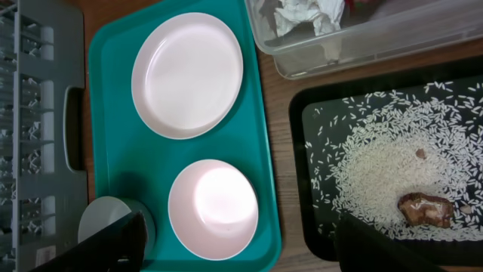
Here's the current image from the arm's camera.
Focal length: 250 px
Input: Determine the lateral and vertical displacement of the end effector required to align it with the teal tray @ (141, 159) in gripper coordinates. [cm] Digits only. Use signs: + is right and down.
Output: [-16.0, 12.8]
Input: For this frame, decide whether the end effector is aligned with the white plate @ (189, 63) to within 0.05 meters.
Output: No
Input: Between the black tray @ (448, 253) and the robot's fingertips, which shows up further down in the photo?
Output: The black tray @ (448, 253)
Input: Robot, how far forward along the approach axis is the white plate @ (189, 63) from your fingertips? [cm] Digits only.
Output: 30.9
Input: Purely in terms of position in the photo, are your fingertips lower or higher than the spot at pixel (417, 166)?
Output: Lower
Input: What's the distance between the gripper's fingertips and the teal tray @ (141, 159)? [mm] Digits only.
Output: 339
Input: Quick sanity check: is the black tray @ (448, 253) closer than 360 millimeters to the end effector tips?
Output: Yes
